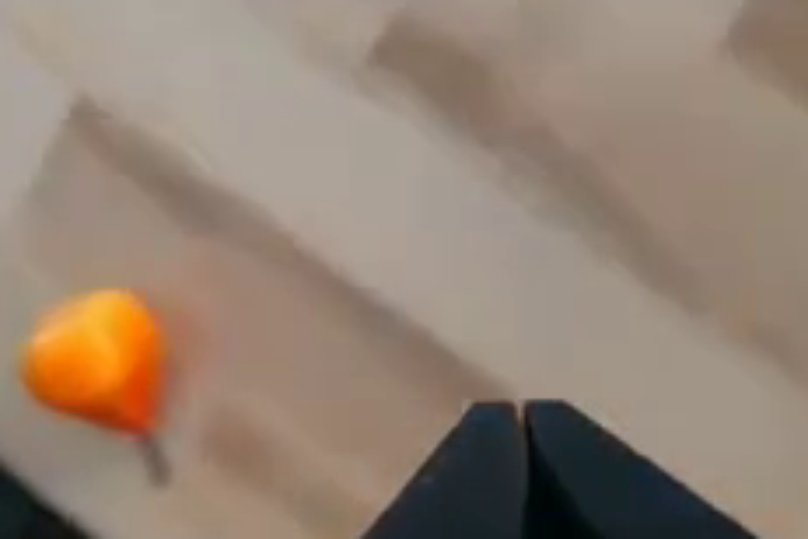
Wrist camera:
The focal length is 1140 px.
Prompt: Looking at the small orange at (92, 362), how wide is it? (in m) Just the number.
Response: 0.030

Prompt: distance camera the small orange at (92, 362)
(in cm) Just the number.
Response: 25.2

